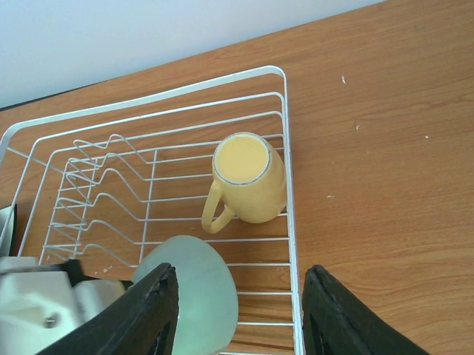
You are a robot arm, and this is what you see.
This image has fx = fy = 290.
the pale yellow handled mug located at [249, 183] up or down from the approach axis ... Down.
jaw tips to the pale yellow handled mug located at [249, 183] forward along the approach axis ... 6.3 inches.
